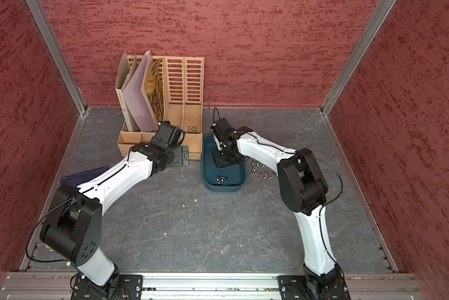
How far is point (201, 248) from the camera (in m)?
0.835
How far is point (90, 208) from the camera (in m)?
0.446
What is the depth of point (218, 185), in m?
0.964
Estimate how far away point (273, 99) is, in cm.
123.6
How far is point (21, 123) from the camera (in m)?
0.831
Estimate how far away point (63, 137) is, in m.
1.106
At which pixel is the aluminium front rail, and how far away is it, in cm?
(159, 288), 77.7 cm
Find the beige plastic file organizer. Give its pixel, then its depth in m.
(174, 87), 1.178 m
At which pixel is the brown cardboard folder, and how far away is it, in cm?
(125, 68), 98.5 cm
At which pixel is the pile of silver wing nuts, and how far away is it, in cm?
(218, 179), 97.9 cm
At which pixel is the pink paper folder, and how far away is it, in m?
(142, 113), 1.024 m
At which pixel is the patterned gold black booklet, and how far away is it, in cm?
(155, 87), 103.3 cm
